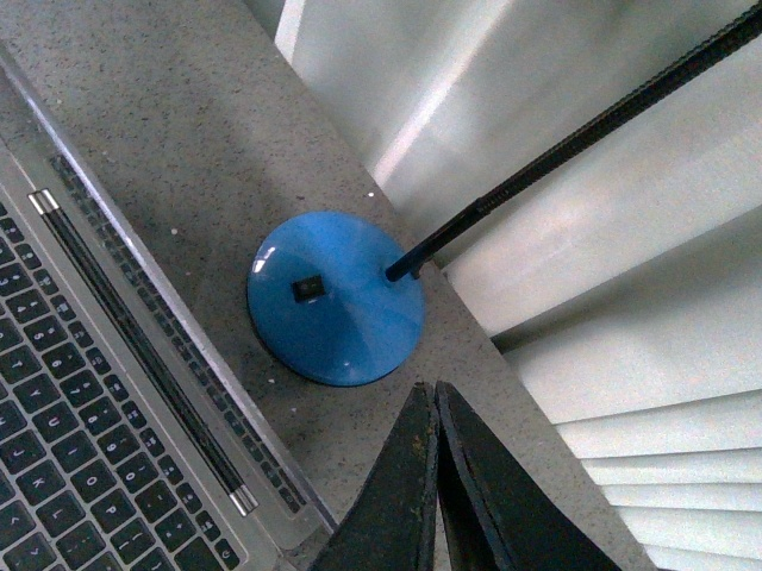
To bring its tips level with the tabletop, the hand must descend 23.3 centimetres.
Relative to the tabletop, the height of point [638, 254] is 15.9 centimetres.
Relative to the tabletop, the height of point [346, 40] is 5.8 centimetres.
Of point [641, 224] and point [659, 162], point [641, 224] is lower.
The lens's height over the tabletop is 32.0 centimetres.
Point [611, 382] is 8.6 centimetres above the tabletop.
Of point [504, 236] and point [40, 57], point [504, 236] is higher.
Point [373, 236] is 2.3 centimetres above the tabletop.
